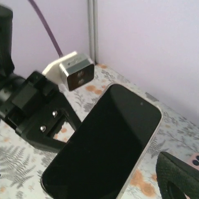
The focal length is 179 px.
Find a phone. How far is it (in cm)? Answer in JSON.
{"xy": [106, 141], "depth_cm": 18.9}
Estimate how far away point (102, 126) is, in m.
0.20
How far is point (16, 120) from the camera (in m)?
0.19
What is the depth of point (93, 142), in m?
0.19
